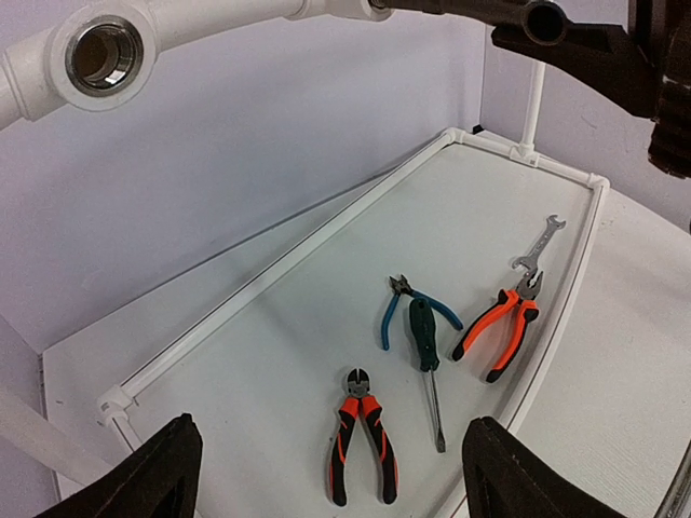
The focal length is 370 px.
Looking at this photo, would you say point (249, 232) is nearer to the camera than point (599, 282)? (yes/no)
No.

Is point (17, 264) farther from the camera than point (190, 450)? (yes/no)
Yes.

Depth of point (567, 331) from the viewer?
41.8 centimetres.

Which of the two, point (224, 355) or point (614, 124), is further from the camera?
Point (614, 124).

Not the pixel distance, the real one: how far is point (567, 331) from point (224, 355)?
45.8 centimetres.

